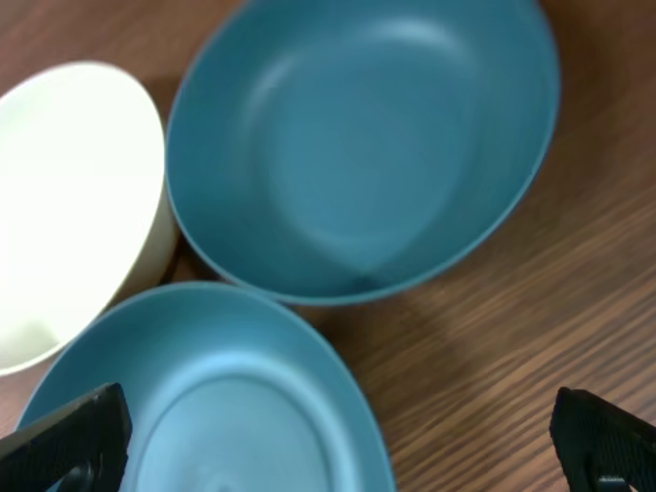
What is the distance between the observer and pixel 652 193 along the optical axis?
0.199 metres

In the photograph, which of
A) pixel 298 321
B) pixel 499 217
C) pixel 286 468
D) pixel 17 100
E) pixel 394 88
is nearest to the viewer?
pixel 499 217

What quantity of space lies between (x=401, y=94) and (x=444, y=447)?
7.62 inches

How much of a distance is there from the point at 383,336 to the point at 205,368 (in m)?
0.103

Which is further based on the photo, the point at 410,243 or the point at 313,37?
the point at 313,37

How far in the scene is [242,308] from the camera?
0.220m

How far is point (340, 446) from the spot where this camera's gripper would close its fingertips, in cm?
13.6

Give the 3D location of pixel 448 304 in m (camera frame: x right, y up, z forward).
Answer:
(0.060, -0.029, 0.218)

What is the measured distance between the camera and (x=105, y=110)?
318mm

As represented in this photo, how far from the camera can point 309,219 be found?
260 mm

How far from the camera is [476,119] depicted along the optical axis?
0.782 ft

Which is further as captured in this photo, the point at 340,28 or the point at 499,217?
the point at 340,28

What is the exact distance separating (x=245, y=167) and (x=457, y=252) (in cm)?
14.9

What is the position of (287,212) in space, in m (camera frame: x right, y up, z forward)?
(-0.023, 0.020, 0.266)

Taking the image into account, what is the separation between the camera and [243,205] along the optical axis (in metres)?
0.268

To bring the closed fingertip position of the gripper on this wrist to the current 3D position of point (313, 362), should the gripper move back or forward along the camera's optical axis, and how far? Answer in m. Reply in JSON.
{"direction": "forward", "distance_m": 0.121}

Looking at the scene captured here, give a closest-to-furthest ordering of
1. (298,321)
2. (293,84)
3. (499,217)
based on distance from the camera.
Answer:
1. (499,217)
2. (298,321)
3. (293,84)

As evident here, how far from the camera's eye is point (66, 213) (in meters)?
0.334

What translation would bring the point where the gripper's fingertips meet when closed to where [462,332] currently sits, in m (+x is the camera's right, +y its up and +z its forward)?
(0.060, -0.008, 0.116)

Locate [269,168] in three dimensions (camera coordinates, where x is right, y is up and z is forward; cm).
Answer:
(-3.6, 4.8, 28.0)

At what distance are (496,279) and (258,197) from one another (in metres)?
0.146

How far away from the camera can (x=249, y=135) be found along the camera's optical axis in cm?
28.5

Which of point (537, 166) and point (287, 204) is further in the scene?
point (287, 204)

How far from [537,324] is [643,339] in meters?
0.043

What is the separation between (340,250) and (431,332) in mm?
66

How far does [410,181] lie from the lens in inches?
9.62

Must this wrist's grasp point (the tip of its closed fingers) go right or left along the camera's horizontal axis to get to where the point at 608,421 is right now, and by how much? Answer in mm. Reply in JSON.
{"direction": "right", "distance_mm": 44}
